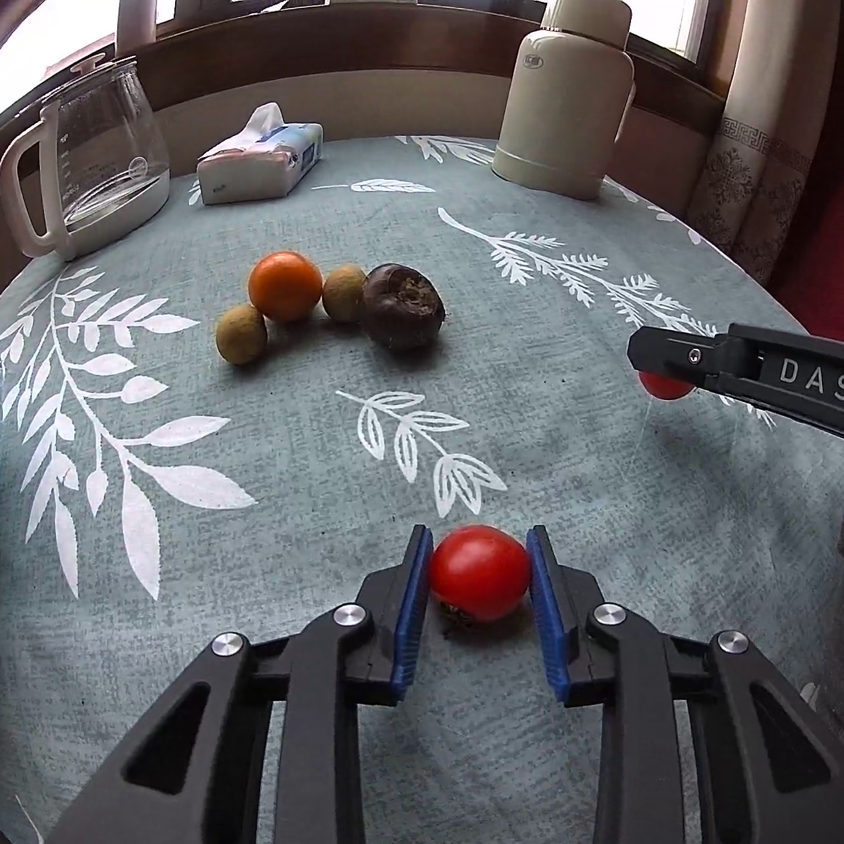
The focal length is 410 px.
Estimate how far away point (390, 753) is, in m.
0.085
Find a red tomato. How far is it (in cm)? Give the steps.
Position in the image: (478, 569)
Edge pixels: (437, 547), (522, 594)
Apparent span = √((522 − 437)² + (594 − 547)²) = 97 px
True span ≈ 2.7 cm
Distance = focal length × true span ÷ apparent span = 410 × 2.7 ÷ 97 = 11.4 cm
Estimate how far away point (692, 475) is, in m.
0.165
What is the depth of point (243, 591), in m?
0.110
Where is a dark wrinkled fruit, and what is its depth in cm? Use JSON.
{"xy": [405, 313], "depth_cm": 16.8}
